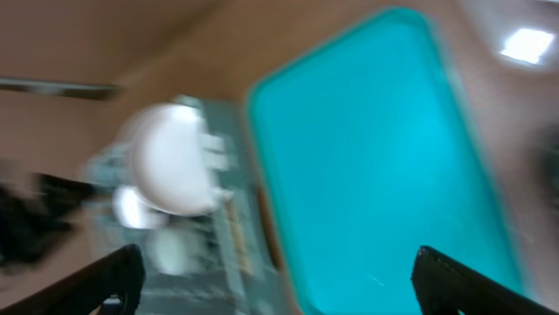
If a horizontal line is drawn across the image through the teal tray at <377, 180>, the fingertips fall below it.
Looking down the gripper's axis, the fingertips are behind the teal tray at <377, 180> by 27.8 cm.
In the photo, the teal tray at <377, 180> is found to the right of the gripper.
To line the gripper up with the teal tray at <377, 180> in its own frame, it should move 14.0 cm right and 12.6 cm down.
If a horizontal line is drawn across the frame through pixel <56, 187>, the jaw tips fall below it.
